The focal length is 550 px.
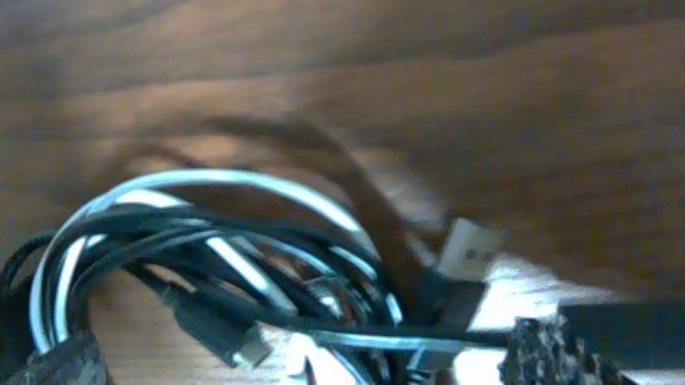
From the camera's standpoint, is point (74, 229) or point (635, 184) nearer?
point (635, 184)

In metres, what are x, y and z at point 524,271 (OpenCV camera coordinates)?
(0.039, 0.017, 0.124)

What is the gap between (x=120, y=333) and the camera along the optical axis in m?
0.166

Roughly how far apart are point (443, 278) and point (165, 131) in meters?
0.085

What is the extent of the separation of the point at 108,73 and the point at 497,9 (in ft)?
0.357

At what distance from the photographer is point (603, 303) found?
119mm

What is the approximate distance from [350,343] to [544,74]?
7.2cm

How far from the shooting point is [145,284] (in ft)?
0.495

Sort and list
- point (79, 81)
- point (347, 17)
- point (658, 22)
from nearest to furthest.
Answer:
point (658, 22), point (347, 17), point (79, 81)

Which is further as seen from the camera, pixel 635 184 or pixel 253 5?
pixel 253 5

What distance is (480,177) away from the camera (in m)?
0.125

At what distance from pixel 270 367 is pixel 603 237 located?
89 millimetres

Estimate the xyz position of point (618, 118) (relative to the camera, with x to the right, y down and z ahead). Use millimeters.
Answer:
(55, -15, 114)

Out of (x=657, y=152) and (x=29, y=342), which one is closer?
(x=657, y=152)

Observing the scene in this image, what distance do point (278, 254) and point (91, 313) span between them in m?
0.072

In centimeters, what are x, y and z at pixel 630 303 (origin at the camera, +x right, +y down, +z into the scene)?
(5.9, 2.3, 11.8)

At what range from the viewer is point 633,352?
11.9cm

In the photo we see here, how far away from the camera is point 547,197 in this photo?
12.1 cm

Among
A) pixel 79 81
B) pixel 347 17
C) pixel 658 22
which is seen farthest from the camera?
pixel 79 81

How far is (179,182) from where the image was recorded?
0.486ft

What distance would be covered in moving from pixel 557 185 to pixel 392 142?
0.037m

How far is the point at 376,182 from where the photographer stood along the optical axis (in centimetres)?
13.3

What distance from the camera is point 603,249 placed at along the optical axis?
0.388ft
